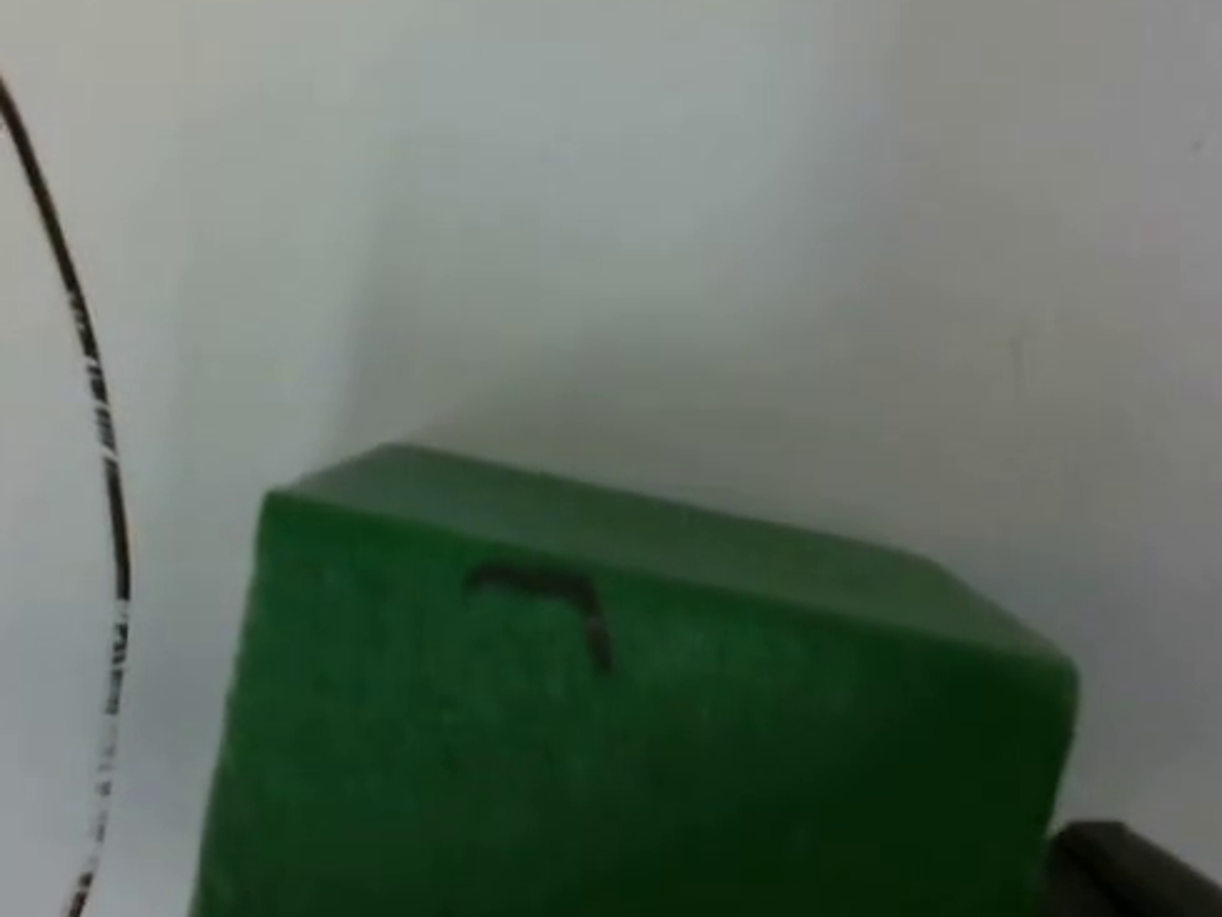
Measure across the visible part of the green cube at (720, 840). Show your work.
Physical span ≈ 5.0 cm
Edges: (220, 751), (1032, 897)
Span in pixels = √((1032 - 220)² + (897 - 751)²) = 825 px
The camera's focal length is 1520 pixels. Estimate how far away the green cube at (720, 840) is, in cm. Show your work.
Depth = focal length · physical span / span in pixels = 1520 · 5.0 / 825 = 9.2 cm
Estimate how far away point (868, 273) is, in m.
0.138
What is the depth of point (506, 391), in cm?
14.3
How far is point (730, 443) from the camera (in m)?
0.141
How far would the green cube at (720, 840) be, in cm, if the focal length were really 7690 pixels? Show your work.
Depth = focal length · physical span / span in pixels = 7690 · 5.0 / 825 = 46.6 cm
